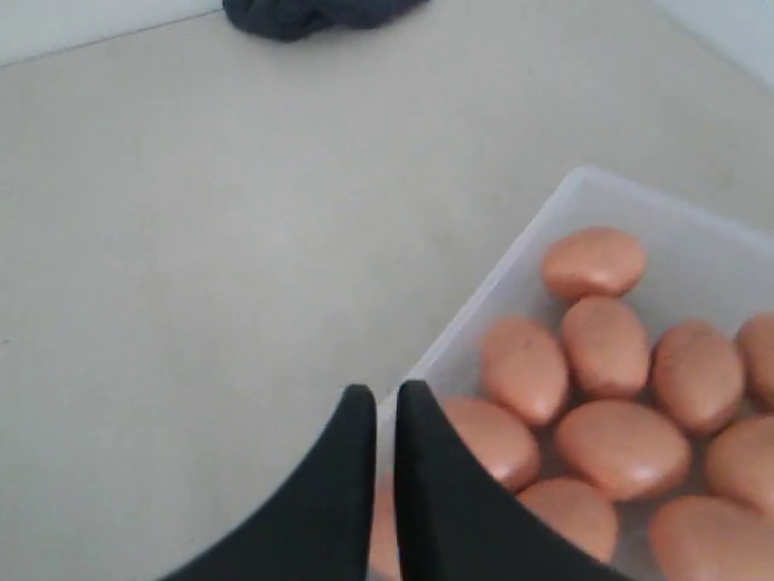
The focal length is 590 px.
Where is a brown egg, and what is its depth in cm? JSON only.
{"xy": [617, 442], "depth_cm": 26.4}
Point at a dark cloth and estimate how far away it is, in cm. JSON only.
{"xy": [288, 21], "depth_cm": 56.3}
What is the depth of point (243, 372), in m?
0.35
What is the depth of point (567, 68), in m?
0.52
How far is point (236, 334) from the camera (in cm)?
37.0
